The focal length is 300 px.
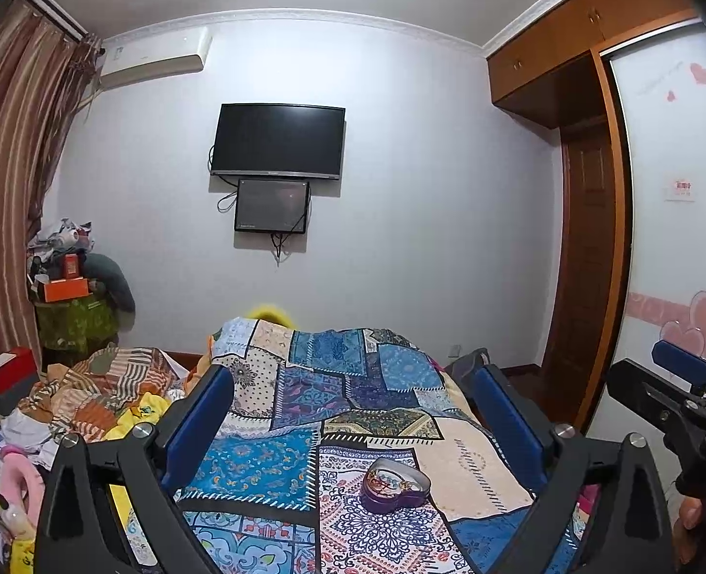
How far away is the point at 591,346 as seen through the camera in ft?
4.85

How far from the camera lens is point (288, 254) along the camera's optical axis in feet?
5.37

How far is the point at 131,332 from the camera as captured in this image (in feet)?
4.98

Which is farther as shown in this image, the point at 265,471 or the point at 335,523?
the point at 265,471

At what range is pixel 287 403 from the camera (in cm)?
72.6

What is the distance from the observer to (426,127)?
64.65 inches

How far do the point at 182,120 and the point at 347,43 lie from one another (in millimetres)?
1159

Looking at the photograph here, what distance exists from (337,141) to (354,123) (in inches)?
7.78

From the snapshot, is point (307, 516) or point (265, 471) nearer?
point (307, 516)

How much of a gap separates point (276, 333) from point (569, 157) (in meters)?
2.35

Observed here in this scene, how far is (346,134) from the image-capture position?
62.00 inches

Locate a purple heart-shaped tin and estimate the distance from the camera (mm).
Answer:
[394, 485], 359 mm

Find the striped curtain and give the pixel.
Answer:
(4, 189)

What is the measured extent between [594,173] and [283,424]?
7.576 feet

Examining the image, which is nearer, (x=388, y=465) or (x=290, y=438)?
(x=388, y=465)

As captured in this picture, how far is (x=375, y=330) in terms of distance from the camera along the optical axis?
1081 millimetres

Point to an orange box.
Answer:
(65, 289)

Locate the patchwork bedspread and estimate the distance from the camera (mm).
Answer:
[305,408], 678 mm

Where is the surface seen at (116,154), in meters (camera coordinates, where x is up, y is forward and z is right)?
(0.851, 1.322, -1.535)

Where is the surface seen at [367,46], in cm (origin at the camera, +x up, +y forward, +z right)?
(157.5, 148.5, 9.1)

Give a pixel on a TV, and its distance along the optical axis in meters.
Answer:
(278, 141), 1.451 meters

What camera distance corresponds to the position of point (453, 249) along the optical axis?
1.80 m
